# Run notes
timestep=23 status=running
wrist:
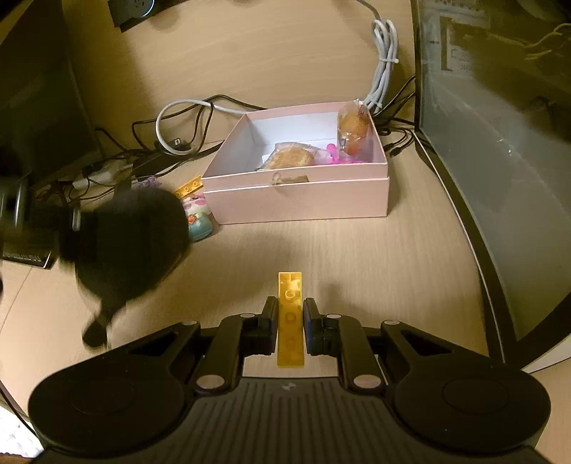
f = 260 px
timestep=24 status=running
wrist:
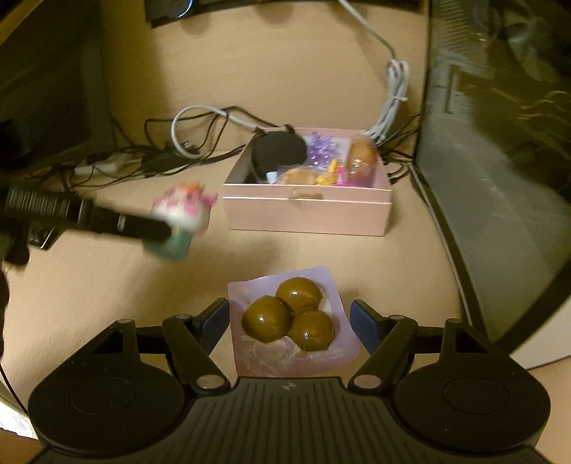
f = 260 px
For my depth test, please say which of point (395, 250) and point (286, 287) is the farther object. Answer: point (395, 250)
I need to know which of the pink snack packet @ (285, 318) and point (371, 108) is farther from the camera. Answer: point (371, 108)
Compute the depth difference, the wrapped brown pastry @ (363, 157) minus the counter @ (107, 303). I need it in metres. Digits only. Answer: 0.074
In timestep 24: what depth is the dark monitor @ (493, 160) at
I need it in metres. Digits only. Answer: 0.191
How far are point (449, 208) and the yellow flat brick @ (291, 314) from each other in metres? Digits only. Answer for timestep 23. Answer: 0.247
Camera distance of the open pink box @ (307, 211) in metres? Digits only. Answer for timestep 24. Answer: 0.305
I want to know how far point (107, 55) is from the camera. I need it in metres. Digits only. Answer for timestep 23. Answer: 0.354
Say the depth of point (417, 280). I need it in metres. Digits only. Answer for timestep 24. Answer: 0.267
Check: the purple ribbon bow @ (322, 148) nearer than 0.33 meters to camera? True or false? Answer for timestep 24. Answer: False
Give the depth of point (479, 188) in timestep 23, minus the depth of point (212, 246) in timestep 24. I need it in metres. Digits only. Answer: -0.136
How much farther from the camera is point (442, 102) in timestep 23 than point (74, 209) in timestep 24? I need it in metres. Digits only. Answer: 0.147
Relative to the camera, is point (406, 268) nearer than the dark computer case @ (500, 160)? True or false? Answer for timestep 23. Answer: False
